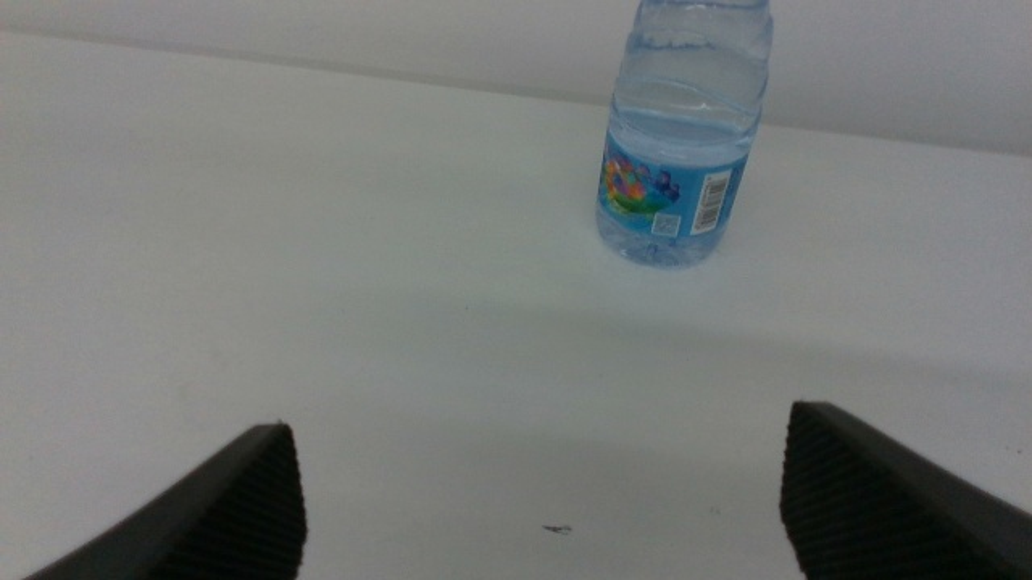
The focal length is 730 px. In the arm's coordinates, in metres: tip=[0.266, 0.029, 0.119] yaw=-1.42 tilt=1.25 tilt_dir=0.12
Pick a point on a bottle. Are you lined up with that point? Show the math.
Bottle: pixel (686, 136)
Spot straight below the gripper: below the picture
Gap right in the picture: about 0.077 m
Gap up in the picture: about 0.234 m
Picture right, in the arm's axes = (cos(yaw), sin(yaw)) = (cos(-1.42), sin(-1.42)) = (0.150, -0.989)
Picture up, in the arm's axes = (-sin(yaw), cos(yaw)) = (0.989, 0.150)
Move = gap right * picture right + gap up * picture up = 0.077 * (0.150, -0.989) + 0.234 * (0.989, 0.150) = (0.243, -0.041) m
New position = tip + move = (0.266, 0.029) + (0.243, -0.041) = (0.509, -0.012) m
Distance to move = sqrt(0.243^2 + (-0.041)^2) = 0.246 m
Lined up (within 0.02 m)? 0.246 >= 0.02, so no
